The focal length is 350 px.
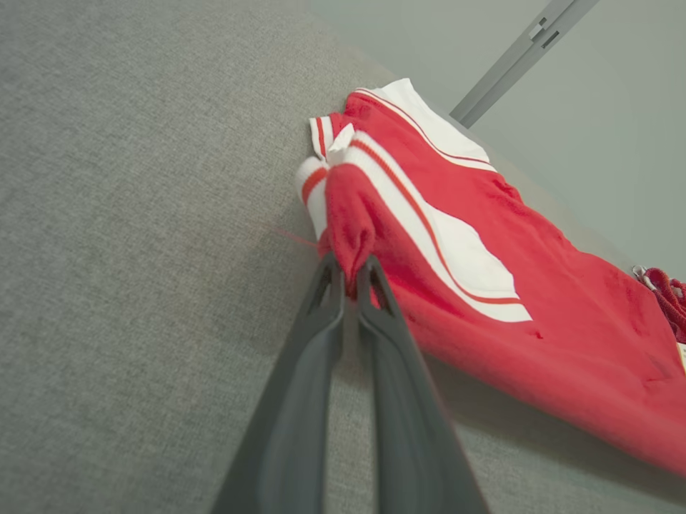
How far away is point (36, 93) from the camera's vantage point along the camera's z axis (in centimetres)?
13.6

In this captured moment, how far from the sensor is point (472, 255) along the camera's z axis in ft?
0.748

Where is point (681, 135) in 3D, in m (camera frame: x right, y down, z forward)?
(0.711, -0.254, 0.704)

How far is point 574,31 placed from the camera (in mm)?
594

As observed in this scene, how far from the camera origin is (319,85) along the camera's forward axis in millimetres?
255

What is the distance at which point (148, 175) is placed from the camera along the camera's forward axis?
14.5 centimetres

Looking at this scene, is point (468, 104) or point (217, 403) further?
point (468, 104)

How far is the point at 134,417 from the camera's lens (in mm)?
111

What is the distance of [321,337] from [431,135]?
0.260 metres

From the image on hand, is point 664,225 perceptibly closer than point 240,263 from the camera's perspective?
No

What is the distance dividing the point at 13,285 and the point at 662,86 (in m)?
0.957

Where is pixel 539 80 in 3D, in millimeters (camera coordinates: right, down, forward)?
(379, -343, 659)

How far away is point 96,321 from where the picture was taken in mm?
115

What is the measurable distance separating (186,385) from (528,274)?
24.0cm

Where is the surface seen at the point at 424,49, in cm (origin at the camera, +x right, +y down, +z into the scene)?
(15.1, -38.6, 63.1)

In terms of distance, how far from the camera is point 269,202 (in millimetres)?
172

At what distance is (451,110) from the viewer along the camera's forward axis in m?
0.707

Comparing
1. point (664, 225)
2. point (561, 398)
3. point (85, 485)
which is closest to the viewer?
point (85, 485)

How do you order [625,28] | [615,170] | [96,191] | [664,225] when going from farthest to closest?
[664,225] > [615,170] > [625,28] > [96,191]

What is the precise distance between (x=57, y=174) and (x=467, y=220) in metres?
0.233

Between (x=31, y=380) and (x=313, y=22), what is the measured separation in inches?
13.82

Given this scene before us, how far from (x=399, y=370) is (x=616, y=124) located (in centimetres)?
89.4
